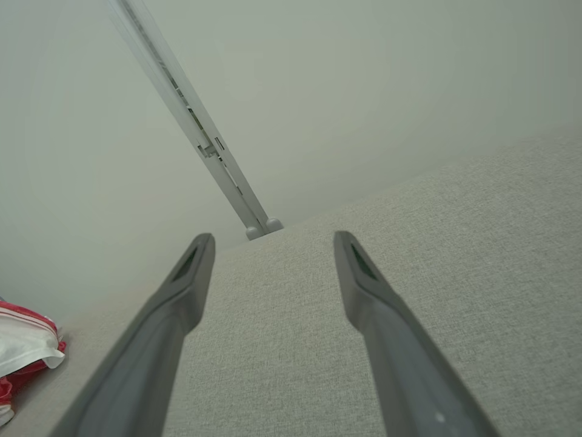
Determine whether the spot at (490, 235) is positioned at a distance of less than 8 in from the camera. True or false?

false

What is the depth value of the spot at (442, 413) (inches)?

2.3 in, roughly.

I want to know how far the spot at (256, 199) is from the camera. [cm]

Maybe 81.9 cm.

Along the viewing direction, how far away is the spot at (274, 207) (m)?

Its depth is about 0.831 m.

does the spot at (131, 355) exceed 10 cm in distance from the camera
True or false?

false

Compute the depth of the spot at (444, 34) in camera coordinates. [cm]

I'd estimate 63.3 cm.

